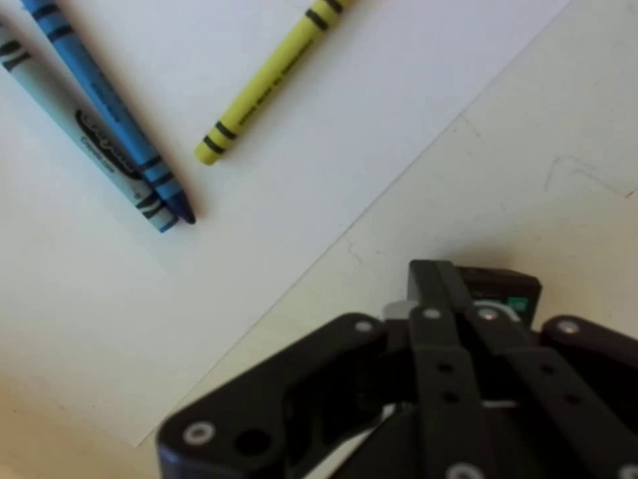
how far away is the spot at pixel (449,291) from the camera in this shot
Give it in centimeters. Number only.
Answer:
14.0
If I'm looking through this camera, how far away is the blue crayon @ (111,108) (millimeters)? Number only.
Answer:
160
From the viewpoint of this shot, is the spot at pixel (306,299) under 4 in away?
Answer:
No
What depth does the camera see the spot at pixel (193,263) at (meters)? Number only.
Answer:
0.190
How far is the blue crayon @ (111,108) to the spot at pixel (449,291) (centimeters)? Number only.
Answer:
12.0
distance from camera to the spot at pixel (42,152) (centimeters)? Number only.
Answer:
17.3
